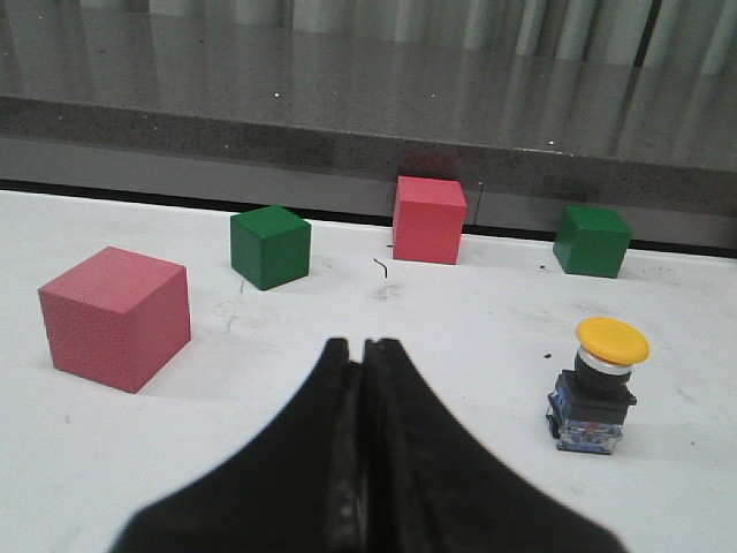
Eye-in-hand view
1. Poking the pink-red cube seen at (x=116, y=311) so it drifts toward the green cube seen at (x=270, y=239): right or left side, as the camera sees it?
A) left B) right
A
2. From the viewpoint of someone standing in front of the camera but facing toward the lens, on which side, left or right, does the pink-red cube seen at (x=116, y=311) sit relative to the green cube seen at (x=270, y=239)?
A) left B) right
B
